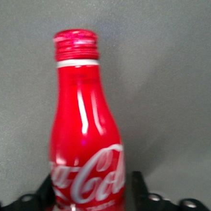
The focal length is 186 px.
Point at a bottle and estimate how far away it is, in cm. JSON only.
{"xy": [86, 144], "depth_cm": 10.4}
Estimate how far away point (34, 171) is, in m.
0.160
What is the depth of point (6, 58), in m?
0.142
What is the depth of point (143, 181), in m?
0.126
